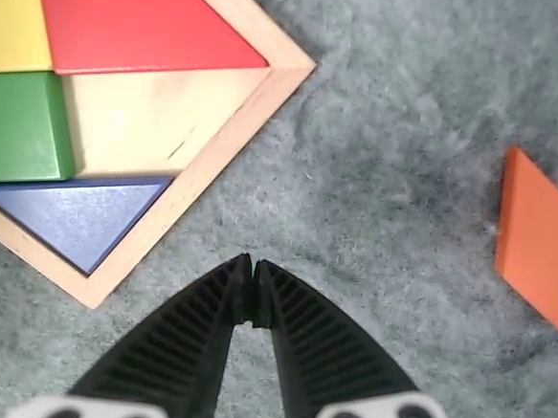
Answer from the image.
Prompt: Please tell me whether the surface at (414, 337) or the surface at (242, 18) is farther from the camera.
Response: The surface at (414, 337)

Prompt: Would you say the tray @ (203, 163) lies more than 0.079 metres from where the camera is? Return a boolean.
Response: True

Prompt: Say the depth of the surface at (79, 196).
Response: 0.150 metres

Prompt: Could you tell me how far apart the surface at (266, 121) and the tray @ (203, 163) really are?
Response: 0.026 metres

